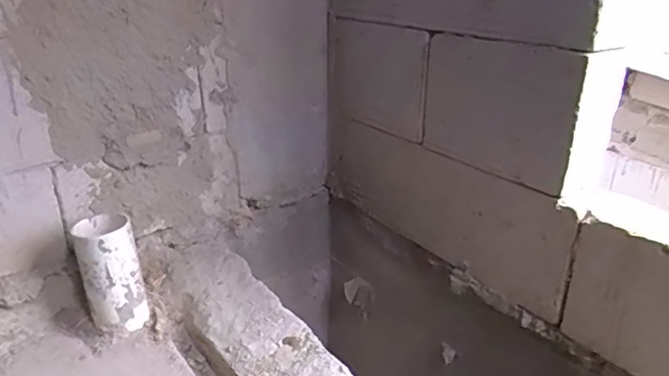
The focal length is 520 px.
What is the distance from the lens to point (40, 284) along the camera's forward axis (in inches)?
33.65

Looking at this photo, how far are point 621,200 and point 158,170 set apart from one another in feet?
2.456

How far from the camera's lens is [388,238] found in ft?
3.496

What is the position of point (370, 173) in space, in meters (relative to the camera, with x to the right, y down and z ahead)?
(0.073, -0.029, 1.071)

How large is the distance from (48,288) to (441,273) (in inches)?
27.22

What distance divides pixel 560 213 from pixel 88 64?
0.735 m

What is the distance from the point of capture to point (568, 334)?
746 millimetres

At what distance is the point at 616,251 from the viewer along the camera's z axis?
0.655 m

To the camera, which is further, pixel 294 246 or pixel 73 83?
pixel 294 246

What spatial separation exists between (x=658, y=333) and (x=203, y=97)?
2.622 ft

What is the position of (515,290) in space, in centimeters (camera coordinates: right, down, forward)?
(28.0, 15.9, 81.2)

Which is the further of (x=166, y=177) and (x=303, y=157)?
(x=303, y=157)

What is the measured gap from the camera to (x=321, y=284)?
1.269 meters

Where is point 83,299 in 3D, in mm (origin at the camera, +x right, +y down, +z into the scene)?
(-436, 193, 907)

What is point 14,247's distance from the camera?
32.55 inches

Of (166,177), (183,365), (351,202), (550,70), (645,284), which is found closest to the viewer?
(645,284)

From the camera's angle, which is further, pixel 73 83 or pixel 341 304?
pixel 341 304

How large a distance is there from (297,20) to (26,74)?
0.494m

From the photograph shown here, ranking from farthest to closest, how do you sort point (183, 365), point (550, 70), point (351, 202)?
point (351, 202) → point (183, 365) → point (550, 70)

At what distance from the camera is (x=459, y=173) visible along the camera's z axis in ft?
2.787

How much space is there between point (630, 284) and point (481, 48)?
0.383m

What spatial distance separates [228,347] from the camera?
2.607 feet

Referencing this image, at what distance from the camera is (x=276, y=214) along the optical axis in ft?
3.804
